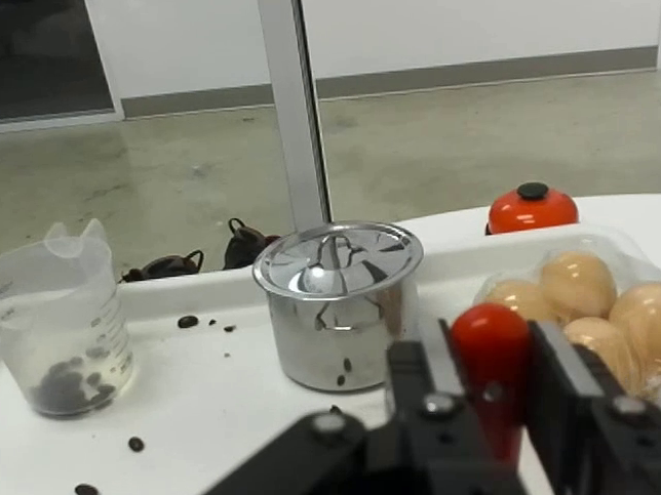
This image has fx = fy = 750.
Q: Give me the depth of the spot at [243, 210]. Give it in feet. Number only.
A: 7.9
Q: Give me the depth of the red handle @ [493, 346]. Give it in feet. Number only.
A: 0.5
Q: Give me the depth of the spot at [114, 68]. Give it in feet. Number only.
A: 10.6
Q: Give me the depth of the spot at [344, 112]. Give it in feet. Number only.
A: 10.5
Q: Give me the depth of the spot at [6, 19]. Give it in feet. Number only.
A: 10.5
